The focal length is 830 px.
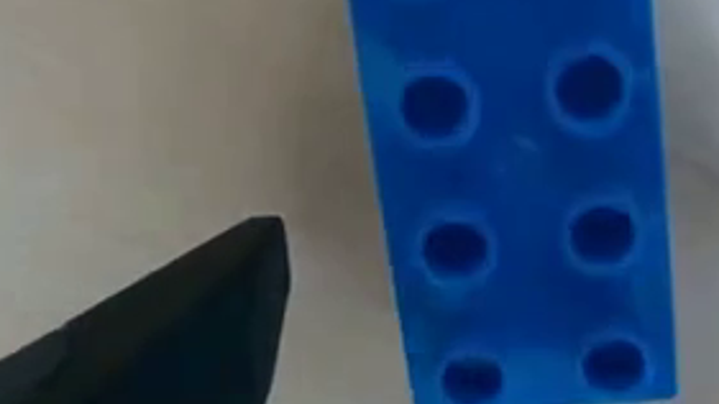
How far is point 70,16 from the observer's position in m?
0.115

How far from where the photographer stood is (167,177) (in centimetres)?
12.0

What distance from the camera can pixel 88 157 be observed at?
0.398 ft

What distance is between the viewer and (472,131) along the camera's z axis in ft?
0.276

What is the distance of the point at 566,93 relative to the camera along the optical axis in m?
0.082

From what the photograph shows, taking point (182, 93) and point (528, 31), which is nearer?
point (528, 31)

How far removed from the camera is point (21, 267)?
0.423 ft

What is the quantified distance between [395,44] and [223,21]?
0.121ft

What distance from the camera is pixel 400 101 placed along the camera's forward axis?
8.5 cm

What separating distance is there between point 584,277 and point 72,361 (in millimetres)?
50

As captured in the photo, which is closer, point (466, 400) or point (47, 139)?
point (466, 400)

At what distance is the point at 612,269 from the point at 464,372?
0.070ft

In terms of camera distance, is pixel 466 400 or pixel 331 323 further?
pixel 331 323

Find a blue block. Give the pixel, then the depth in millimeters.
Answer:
(510,131), 84 millimeters

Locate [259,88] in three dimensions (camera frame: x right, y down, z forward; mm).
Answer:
(-13, -16, 114)

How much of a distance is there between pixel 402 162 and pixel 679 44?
0.043 m

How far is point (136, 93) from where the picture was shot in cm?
11.7

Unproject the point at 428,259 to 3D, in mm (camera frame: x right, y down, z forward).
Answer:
(8, 6, 91)
